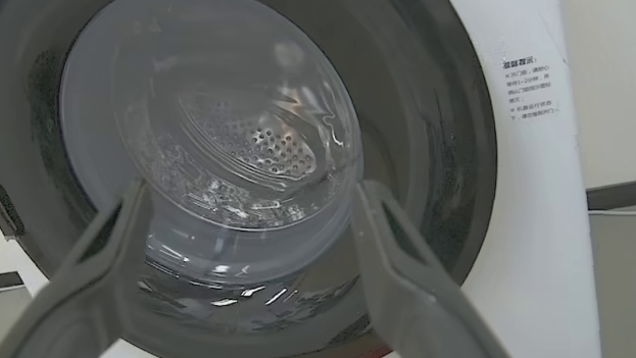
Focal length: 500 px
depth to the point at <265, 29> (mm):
364
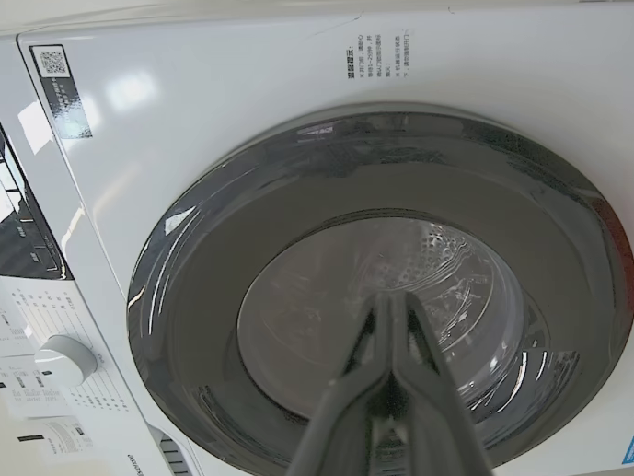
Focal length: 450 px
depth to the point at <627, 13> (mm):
263
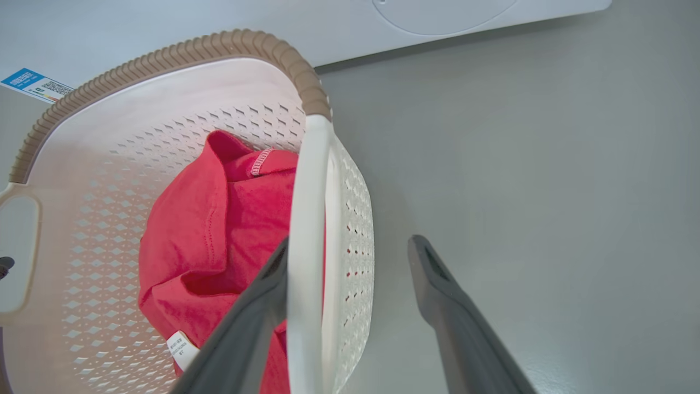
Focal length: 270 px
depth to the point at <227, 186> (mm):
184
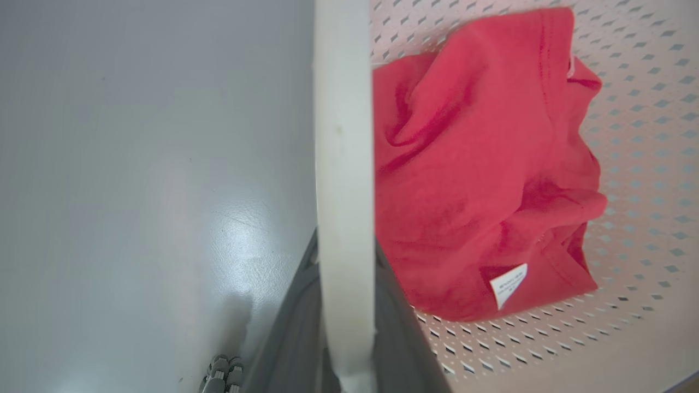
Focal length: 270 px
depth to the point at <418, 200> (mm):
190
